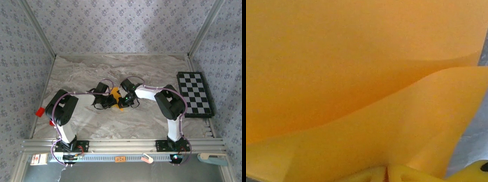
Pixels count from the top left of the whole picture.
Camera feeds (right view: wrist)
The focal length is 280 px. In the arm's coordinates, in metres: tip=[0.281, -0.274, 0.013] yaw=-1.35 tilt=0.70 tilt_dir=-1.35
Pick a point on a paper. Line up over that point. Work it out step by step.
Paper: pixel (327, 13)
Where the gripper would land: (382, 178)
Error right in the picture ~ -0.015 m
Error up in the picture ~ 0.059 m
Picture right, in the arm's axes = (cos(yaw), sin(yaw)) = (cos(-1.35), sin(-1.35)) = (0.219, -0.976)
Picture up, in the arm's axes = (-sin(yaw), cos(yaw)) = (0.976, 0.219)
Move = error right * picture right + error up * picture up = -0.015 * (0.219, -0.976) + 0.059 * (0.976, 0.219) = (0.054, 0.028) m
New position = tip + move = (0.281, -0.274) + (0.054, 0.028) = (0.335, -0.246) m
Distance to move = sqrt(0.054**2 + 0.028**2) = 0.061 m
Lined up before the move (within 0.02 m)? 0.061 >= 0.02, so no
